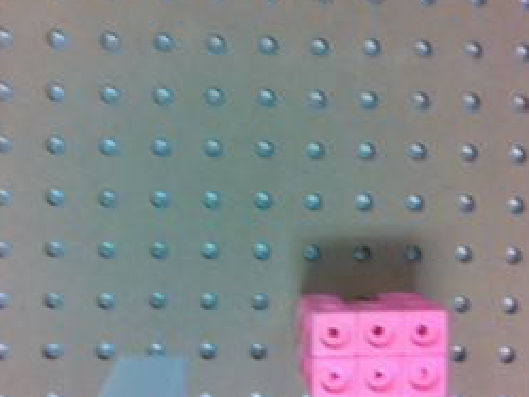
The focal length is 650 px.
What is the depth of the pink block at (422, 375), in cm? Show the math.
Physical size ≈ 1.8 cm
Opposite edges: (404, 375), (445, 375)
Size in the image = 445 − 404 = 41 px
Distance = focal length × physical size / size in the image = 650 × 1.8 / 41 = 28.5 cm
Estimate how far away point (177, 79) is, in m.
0.32
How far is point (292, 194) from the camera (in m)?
0.32
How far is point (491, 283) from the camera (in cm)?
32.8
